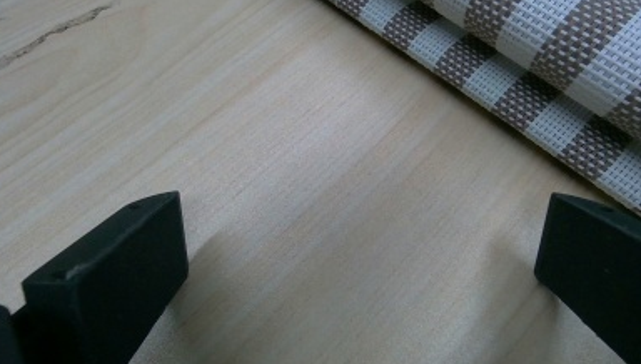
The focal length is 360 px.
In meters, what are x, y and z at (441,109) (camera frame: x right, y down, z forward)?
(0.041, -0.024, 0.120)

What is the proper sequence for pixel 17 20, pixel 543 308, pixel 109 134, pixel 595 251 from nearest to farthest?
pixel 595 251
pixel 543 308
pixel 109 134
pixel 17 20

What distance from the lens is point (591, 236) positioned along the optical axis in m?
0.069

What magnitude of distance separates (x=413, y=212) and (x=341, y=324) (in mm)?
37

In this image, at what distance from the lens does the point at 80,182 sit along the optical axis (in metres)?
0.109

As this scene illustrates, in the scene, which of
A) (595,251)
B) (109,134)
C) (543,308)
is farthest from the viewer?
(109,134)

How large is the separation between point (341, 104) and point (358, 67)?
18 mm

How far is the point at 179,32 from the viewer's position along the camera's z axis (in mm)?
137

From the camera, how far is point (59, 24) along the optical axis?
140 mm

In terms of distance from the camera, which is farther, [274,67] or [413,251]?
[274,67]

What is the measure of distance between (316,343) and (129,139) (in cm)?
8.5

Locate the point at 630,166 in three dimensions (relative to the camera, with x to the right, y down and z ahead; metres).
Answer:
(0.088, -0.004, 0.100)

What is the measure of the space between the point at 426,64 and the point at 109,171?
10.9 centimetres

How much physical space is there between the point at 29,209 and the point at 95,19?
3.15 inches

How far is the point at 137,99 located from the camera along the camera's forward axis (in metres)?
0.123

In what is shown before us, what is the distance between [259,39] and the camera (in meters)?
0.135

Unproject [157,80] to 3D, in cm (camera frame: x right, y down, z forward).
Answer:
(-5.7, -3.5, 12.7)

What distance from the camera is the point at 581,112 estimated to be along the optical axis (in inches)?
4.21

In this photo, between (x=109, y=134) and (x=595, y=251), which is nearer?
(x=595, y=251)

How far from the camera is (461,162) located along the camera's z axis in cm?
11.1

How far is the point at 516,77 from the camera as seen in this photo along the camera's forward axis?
0.114 m

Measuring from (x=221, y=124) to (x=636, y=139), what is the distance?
0.121 m

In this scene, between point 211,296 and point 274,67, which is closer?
point 211,296
